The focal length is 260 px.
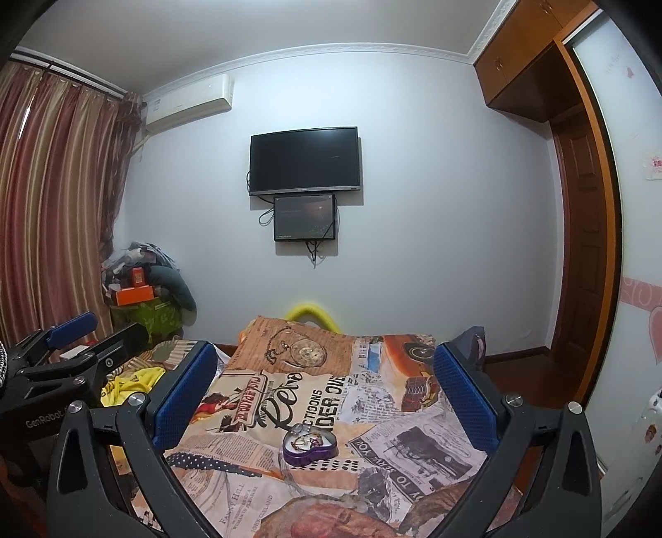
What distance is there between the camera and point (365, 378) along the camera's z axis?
750mm

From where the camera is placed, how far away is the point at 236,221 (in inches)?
66.98

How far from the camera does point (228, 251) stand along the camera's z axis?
1734mm

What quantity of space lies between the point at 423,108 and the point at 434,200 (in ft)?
2.32

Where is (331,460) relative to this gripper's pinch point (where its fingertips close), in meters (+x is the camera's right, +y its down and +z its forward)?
(0.015, 0.304, 0.246)

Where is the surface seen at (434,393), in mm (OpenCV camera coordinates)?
(306, 329, 598)

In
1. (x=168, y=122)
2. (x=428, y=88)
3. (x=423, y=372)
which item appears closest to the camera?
(x=423, y=372)

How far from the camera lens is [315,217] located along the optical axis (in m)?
1.57

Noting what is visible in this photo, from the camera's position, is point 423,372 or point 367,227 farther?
point 367,227

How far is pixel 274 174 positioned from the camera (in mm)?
1561

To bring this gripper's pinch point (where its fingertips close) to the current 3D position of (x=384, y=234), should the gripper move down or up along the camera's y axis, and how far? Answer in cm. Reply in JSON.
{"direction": "up", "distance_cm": 29.0}

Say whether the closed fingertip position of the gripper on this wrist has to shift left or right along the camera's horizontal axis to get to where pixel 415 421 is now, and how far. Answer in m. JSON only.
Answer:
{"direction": "right", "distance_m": 0.201}

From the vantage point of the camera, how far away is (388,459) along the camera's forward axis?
362mm

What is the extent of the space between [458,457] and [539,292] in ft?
6.37

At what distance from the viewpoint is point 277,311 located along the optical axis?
1759 millimetres

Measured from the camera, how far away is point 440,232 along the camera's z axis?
5.131ft

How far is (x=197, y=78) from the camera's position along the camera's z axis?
1.55 metres

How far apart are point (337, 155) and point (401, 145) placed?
0.45 metres

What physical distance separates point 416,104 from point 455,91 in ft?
1.31

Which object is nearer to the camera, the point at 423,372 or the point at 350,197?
the point at 423,372

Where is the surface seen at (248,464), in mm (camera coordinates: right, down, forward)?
(-125, 318, 326)

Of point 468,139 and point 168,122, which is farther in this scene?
point 168,122

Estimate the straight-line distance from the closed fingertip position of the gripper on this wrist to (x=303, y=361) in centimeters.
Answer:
73.6

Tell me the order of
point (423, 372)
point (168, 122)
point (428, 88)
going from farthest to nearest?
point (168, 122), point (428, 88), point (423, 372)

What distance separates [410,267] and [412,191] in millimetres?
508

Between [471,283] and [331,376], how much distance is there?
138.6cm

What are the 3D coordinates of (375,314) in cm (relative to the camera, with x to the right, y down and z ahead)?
(35.8, 27.4, 169.1)
